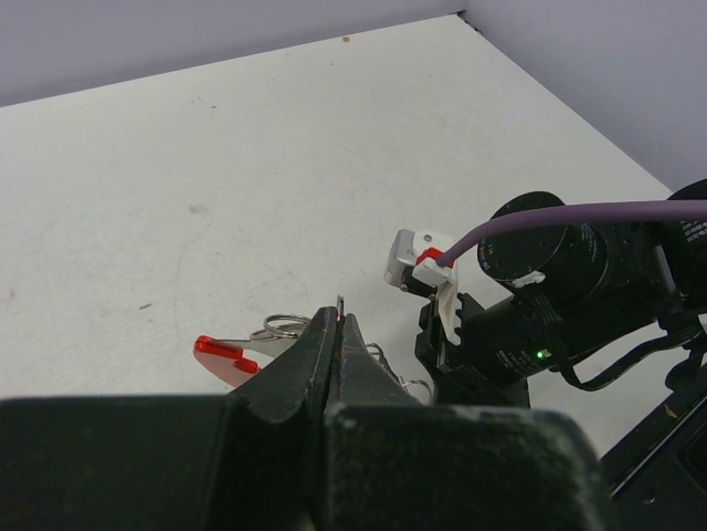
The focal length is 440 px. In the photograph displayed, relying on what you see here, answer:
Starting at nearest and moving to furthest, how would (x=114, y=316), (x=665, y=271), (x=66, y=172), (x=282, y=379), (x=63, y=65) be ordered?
1. (x=282, y=379)
2. (x=665, y=271)
3. (x=114, y=316)
4. (x=66, y=172)
5. (x=63, y=65)

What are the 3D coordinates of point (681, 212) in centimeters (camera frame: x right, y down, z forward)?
(12.6, -2.2, 16.4)

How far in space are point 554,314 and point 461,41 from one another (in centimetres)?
70.7

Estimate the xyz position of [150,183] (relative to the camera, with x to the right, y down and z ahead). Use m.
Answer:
(-0.238, -0.104, 0.514)

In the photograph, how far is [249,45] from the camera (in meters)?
0.69

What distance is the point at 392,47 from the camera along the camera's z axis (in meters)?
0.76

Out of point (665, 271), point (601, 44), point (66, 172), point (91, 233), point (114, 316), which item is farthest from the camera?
point (601, 44)

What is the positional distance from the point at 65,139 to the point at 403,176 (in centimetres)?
42.8

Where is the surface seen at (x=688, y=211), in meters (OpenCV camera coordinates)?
(0.128, -0.022, 0.163)

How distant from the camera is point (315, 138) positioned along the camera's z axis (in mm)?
597

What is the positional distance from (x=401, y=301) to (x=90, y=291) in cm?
31.7

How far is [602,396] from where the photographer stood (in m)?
0.44

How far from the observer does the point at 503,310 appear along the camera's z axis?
29.7 centimetres

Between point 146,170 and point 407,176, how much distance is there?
32.8 cm

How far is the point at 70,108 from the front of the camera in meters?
0.56

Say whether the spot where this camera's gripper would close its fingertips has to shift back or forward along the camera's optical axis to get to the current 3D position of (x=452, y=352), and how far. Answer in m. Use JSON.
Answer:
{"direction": "forward", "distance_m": 0.156}

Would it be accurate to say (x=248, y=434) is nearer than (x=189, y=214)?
Yes

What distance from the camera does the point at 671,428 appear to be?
1.432 ft

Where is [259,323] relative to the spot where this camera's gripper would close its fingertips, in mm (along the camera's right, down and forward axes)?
(-87, 36, 284)

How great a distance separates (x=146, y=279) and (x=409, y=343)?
278 millimetres

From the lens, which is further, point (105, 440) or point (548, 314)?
point (548, 314)

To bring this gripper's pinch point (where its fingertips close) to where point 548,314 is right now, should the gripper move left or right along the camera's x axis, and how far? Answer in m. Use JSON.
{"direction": "right", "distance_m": 0.124}

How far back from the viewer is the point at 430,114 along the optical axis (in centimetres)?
66.3

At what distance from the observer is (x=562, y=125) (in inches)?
27.46

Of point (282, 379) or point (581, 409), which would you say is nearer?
point (282, 379)

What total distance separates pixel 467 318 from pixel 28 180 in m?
0.51

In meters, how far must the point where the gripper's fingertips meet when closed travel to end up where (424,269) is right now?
0.14
